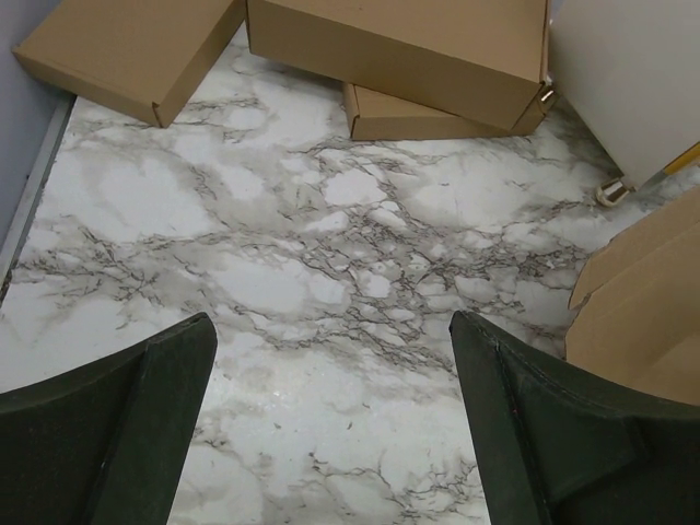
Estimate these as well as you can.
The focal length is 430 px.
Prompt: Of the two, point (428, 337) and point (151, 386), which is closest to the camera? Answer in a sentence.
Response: Point (151, 386) is nearer.

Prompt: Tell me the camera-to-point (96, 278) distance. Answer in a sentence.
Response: The depth is 13.5 in.

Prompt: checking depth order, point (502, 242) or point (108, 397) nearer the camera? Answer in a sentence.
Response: Point (108, 397) is the nearer one.

